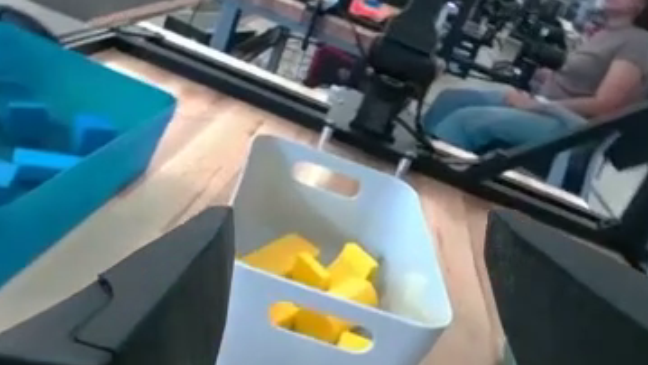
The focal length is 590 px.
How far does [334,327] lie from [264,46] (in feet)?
7.110

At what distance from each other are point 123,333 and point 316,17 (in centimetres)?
169.9

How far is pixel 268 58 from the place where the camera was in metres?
2.429

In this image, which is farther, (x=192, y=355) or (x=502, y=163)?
(x=502, y=163)

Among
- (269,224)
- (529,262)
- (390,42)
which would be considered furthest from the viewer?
(390,42)

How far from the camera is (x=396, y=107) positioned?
2.466 ft

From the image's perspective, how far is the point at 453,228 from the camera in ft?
2.117

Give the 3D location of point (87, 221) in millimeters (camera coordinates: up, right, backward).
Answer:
(-27, -169, -417)

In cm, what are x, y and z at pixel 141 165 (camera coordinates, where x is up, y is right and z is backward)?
(1.5, -15.3, -48.9)

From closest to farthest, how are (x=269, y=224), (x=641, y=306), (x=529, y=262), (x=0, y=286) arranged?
(x=641, y=306) → (x=529, y=262) → (x=0, y=286) → (x=269, y=224)

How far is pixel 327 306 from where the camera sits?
0.303 m

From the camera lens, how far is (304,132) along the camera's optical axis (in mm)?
752

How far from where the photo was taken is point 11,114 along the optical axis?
46.4cm

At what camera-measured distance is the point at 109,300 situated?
0.070 meters

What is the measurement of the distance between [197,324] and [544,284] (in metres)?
0.050

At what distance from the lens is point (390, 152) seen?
29.82 inches

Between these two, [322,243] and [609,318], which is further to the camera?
[322,243]

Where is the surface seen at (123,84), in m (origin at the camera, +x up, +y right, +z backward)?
(0.086, -0.174, -0.499)

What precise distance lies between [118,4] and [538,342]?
155.00 inches

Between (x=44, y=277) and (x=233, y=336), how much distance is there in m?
0.129

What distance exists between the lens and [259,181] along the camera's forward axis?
472mm

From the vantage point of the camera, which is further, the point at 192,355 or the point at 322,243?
the point at 322,243

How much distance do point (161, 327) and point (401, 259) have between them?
1.290 ft
